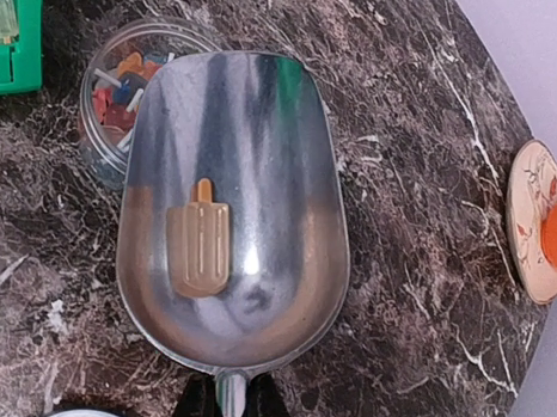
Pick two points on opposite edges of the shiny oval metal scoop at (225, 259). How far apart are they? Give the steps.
Real span ≈ 5.7 cm
Opposite edges: (117, 259), (348, 259)
Span in pixels = 348 − 117 = 231 px
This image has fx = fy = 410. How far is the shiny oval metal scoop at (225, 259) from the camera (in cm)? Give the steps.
Depth = focal length × real span / span in pixels = 410 × 5.7 / 231 = 10.1 cm
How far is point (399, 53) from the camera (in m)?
0.352
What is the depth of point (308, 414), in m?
0.251
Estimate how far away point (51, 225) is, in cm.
20.8
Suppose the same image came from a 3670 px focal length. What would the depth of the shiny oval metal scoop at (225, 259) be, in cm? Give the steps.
Depth = focal length × real span / span in pixels = 3670 × 5.7 / 231 = 90.6 cm
